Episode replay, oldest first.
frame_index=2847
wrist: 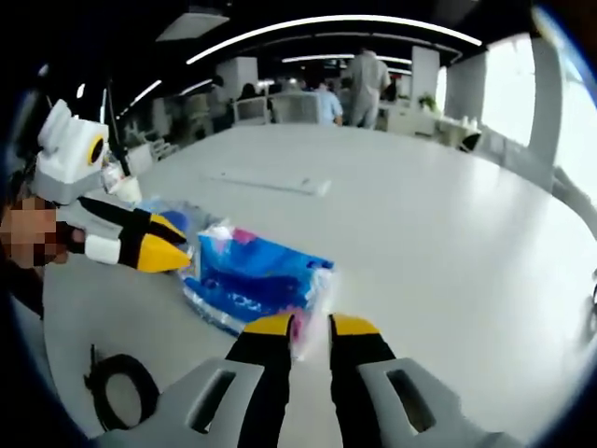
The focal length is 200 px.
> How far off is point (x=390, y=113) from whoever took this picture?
approximately 88.7 in
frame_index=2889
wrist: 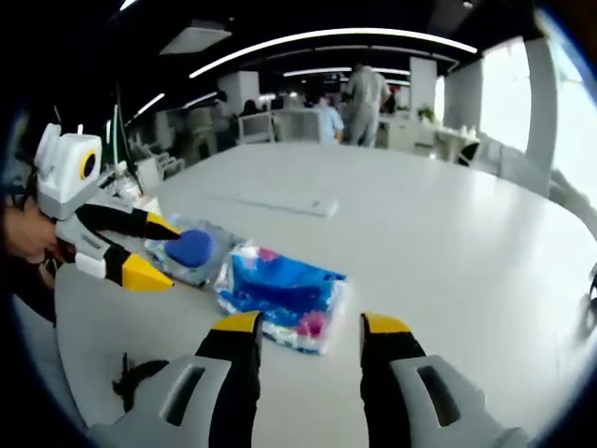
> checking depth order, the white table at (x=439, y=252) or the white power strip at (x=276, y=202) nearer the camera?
the white table
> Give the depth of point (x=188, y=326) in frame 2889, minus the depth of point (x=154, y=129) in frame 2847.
-120.0 in
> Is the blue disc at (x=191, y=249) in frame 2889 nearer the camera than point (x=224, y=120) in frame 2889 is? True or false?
true
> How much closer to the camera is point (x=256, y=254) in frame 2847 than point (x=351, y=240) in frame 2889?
4.3 in
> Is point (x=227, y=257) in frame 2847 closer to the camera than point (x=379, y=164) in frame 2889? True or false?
true
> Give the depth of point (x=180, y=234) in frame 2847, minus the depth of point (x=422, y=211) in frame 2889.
-7.1 in
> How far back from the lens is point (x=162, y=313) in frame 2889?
approximately 7.5 in
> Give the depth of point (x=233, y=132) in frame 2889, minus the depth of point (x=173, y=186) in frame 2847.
91.0 in
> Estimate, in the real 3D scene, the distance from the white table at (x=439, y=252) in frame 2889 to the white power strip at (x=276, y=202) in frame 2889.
approximately 12.8 in
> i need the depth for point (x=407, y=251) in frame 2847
approximately 8.2 in
